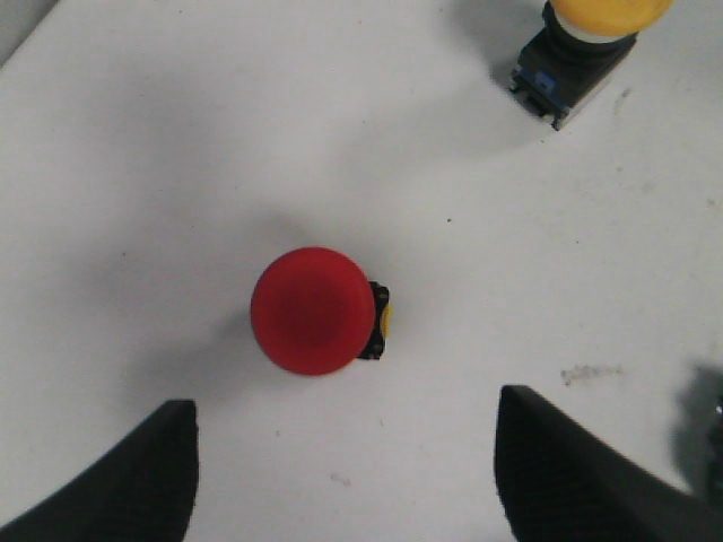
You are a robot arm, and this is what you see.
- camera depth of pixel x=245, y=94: 27.7 centimetres.
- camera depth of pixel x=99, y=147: 27.7 centimetres.
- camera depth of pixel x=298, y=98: 27.4 centimetres.
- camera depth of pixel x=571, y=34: 19.9 centimetres.
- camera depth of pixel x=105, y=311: 26.3 centimetres.
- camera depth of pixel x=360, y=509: 24.4 centimetres.
